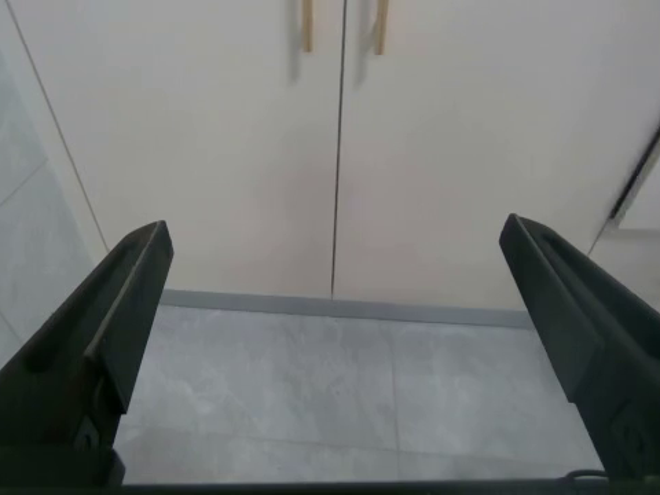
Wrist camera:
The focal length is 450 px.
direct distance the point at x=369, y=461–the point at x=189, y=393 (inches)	14.1
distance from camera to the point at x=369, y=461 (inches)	29.9
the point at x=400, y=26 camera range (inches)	20.5
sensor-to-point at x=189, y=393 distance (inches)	33.2
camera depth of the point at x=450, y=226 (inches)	28.4
